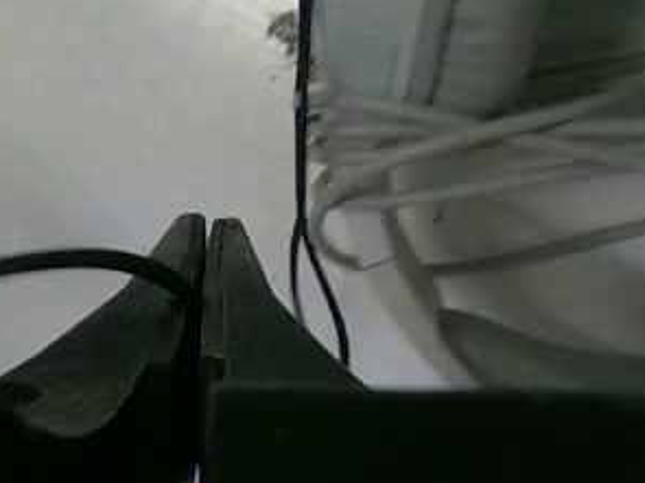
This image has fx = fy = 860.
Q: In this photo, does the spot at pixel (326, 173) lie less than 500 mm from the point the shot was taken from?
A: Yes
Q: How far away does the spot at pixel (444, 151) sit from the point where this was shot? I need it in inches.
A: About 7.6 in
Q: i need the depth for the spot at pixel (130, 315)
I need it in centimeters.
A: About 9.8 cm
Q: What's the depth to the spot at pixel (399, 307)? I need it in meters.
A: About 0.217 m
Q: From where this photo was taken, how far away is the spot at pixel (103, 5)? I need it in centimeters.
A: About 30.2 cm
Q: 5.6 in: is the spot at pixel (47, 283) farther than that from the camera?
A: Yes
